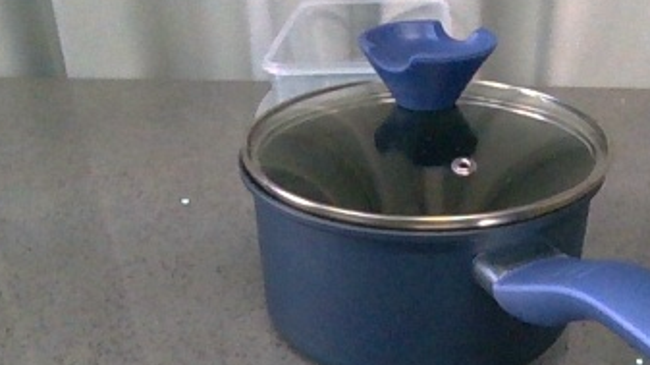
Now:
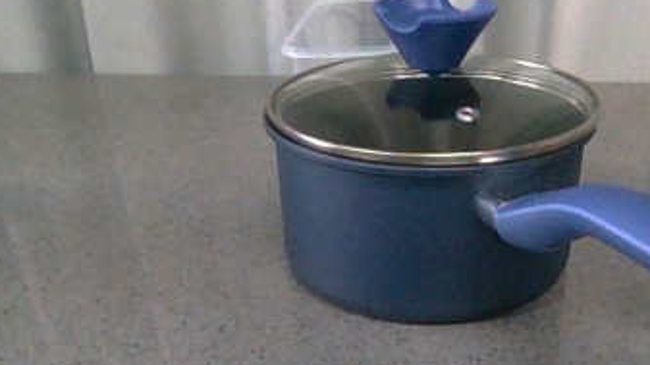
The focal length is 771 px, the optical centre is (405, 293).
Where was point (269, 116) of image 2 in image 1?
[245, 162]
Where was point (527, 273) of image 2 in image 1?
[528, 336]
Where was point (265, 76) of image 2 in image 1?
[248, 82]
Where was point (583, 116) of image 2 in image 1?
[590, 159]
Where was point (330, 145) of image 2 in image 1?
[312, 204]
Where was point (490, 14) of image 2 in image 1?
[490, 49]
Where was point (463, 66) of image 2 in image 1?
[458, 99]
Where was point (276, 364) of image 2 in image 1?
out of view
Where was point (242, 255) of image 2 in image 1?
[219, 303]
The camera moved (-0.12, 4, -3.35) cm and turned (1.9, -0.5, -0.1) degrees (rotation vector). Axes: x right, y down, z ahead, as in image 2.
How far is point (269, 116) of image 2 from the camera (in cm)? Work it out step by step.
In image 1: (245, 162)
Lens distortion: small
Corrected for the turn = (245, 162) rotated by (-1.9, 0.5, 0.1) degrees = (253, 188)
Disparity in y = 188 - 116 = 72 px
Pixels from centre = 188 - 293 = -105 px
Depth = (focal length * move down - pixels from centre * move ahead) / disparity = (771 * 4 - (-105) * (-3.35)) / 72 = (3084 - 351.75) / 72 = 2732.25 / 72 = 37.9 cm
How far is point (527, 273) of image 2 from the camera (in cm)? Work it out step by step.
In image 1: (528, 336)
Lens distortion: small
Corrected for the turn = (528, 336) rotated by (-1.9, 0.5, 0.1) degrees = (535, 362)
Disparity in y = 362 - 273 = 89 px
Pixels from centre = 362 - 293 = 69 px
Depth = (focal length * move down - pixels from centre * move ahead) / disparity = (771 * 4 - 69 * (-3.35)) / 89 = (3084 - (-231.15)) / 89 = 3315.15 / 89 = 37.2 cm
